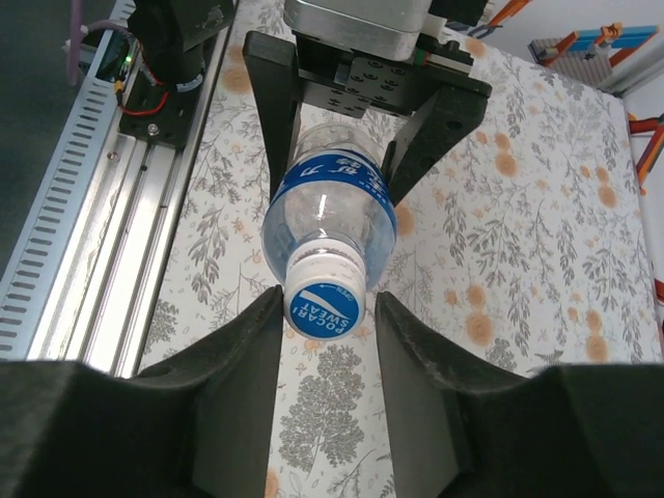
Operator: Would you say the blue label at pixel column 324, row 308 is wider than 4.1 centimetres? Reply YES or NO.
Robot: NO
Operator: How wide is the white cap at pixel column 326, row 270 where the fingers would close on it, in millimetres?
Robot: Just about 29 millimetres.
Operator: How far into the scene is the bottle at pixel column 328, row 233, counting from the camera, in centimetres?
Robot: 16.0 centimetres.
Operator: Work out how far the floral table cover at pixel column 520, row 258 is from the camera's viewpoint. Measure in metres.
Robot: The depth is 0.571 metres.
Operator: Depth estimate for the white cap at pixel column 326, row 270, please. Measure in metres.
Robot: Roughly 0.141 metres from the viewpoint.
